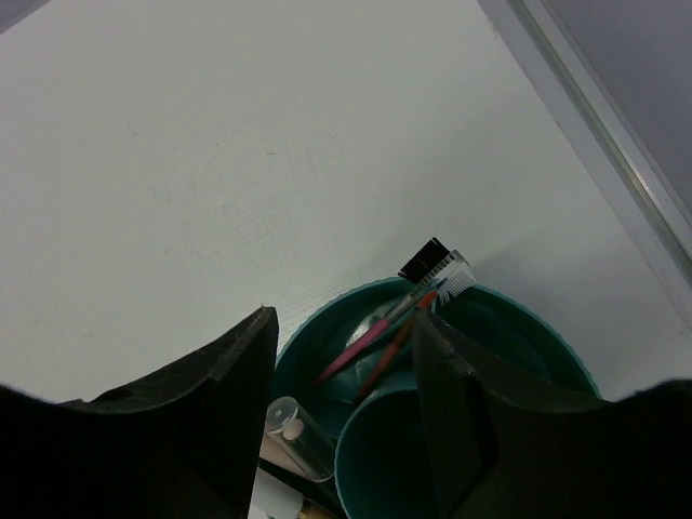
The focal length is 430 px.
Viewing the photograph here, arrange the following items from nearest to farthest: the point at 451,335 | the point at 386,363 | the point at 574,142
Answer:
the point at 451,335 < the point at 386,363 < the point at 574,142

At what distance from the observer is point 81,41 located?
36.6 cm

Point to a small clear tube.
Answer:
(296, 433)

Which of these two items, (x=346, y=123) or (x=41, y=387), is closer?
(x=346, y=123)

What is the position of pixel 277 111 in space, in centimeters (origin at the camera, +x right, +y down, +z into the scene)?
(-4.8, -10.8, 31.6)

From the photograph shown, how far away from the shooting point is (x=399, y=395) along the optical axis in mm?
165

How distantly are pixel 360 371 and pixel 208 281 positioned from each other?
6.00 inches

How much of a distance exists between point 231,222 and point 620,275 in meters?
0.257

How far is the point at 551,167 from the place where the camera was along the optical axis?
26.9cm

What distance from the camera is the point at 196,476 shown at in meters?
0.076

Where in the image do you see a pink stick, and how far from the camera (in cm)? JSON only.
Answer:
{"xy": [356, 348], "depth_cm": 20.1}

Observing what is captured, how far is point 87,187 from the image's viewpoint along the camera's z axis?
13.57 inches

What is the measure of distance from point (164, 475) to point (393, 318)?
0.132 metres

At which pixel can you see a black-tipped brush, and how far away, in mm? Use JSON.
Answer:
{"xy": [424, 260], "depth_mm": 174}

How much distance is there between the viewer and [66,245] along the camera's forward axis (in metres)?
0.341

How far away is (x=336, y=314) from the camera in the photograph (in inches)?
7.98

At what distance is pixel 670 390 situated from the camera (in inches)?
1.40

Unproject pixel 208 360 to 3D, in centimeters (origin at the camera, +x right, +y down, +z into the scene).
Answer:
(-3.0, 2.3, 9.5)

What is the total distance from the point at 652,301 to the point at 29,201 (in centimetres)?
46.4

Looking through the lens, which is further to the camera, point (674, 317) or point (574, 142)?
point (574, 142)

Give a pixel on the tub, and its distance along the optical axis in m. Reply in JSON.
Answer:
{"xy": [542, 335], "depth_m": 0.182}

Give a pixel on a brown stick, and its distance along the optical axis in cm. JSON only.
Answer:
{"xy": [395, 353], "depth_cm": 18.9}
